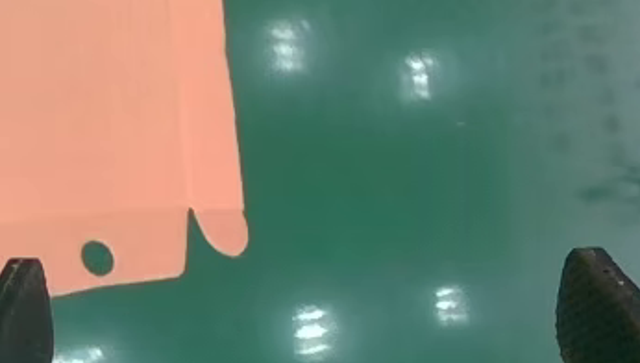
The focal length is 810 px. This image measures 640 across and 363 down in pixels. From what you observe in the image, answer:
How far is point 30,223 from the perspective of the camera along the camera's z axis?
45.7cm

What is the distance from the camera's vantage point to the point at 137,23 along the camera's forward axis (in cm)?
53.5

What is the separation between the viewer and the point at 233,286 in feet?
1.935

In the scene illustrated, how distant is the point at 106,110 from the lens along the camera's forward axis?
0.506m

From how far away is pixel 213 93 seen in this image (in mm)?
582

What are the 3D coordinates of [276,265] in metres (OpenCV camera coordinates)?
(-0.035, 0.065, 0.621)

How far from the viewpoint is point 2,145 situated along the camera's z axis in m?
0.452

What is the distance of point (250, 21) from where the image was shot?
0.631m

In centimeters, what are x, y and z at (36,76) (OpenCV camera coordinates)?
(-16.9, -6.2, 47.3)

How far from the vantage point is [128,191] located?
20.09 inches

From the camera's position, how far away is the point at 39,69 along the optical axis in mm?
475
